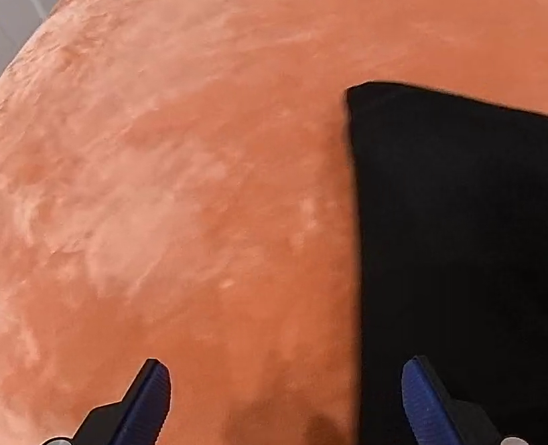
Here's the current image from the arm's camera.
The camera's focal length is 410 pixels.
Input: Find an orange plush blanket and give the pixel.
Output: <218, 112>
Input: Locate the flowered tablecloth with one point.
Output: I can't spot any flowered tablecloth.
